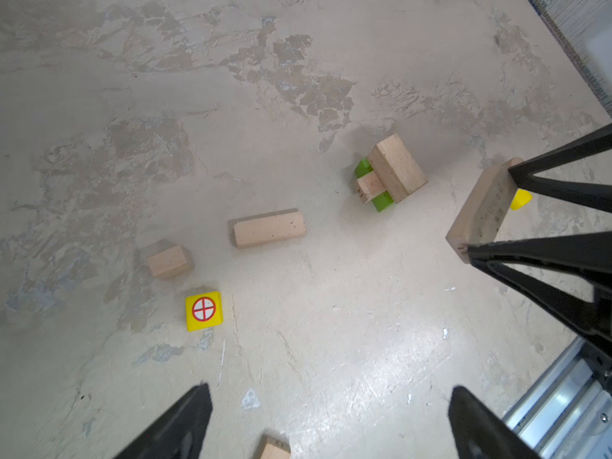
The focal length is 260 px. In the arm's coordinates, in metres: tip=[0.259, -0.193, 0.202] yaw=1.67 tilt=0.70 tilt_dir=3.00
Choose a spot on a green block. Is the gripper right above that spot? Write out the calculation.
Green block: pixel (384, 201)
Spot straight below the gripper: (291, 317)
Gap right in the image ≈ 0.105 m
Gap up in the image ≈ 0.122 m
Image right, in the arm's axes = (cos(yaw), sin(yaw)) = (cos(1.67), sin(1.67)) = (-0.099, 0.995)
Image up, in the arm's axes = (-sin(yaw), cos(yaw)) = (-0.995, -0.099)
Move = gap right * image right + gap up * image up = 0.105 * (-0.099, 0.995) + 0.122 * (-0.995, -0.099) = (-0.132, 0.092) m
Goal = tip + move = (0.259, -0.193) + (-0.132, 0.092) = (0.127, -0.101) m
Distance to move = sqrt((-0.132)^2 + 0.092^2) = 0.161 m
Lined up (within 0.02 m)? 0.161 >= 0.02, so no
